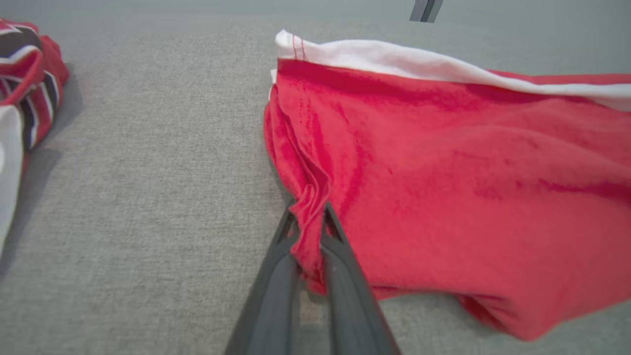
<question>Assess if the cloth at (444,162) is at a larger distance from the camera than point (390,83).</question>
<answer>No</answer>
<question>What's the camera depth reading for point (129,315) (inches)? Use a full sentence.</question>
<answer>Point (129,315) sits 3.6 inches from the camera.</answer>
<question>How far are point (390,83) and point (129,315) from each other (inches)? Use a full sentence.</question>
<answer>The straight-line distance between point (390,83) and point (129,315) is 6.8 inches.</answer>
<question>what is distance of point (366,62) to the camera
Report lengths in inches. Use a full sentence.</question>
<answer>The camera sees point (366,62) at a depth of 5.8 inches.</answer>
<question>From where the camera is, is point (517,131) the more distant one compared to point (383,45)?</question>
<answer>No</answer>
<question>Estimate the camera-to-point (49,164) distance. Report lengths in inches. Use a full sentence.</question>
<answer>In camera coordinates, point (49,164) has a depth of 4.9 inches.</answer>
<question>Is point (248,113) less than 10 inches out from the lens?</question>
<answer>Yes</answer>
